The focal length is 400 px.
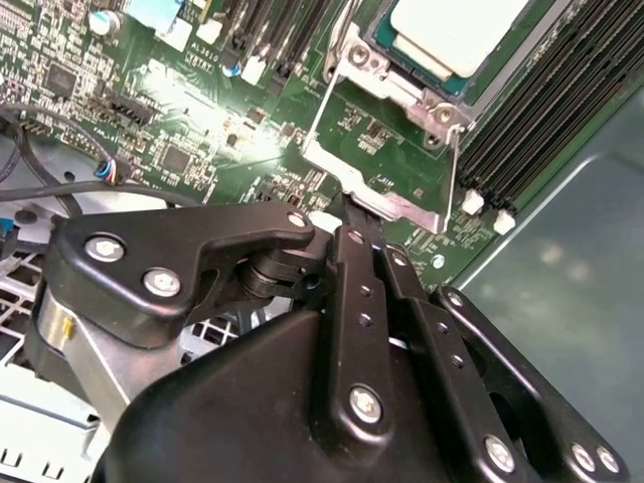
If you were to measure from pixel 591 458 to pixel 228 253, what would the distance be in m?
0.088

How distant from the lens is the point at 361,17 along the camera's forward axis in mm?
161

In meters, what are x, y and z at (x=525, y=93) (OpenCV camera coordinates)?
(0.091, -0.065, 0.175)

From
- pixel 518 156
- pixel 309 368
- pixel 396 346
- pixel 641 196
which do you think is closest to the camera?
pixel 309 368

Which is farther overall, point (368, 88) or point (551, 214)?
point (551, 214)

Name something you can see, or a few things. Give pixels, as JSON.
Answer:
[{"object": "cpu cover", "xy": [408, 213]}]

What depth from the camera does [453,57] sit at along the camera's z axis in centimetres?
16.3

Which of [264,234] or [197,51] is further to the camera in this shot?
[197,51]

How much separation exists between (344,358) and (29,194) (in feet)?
0.605

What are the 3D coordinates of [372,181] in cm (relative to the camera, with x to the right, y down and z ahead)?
(2.6, -2.9, 20.0)

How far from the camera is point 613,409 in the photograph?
128mm

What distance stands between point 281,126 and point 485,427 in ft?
0.500

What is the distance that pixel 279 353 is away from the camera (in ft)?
0.243

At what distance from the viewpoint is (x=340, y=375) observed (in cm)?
6.6

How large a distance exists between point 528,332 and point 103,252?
0.548ft

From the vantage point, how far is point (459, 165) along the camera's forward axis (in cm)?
18.7

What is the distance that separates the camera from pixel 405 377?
0.277 feet

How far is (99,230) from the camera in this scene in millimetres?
73
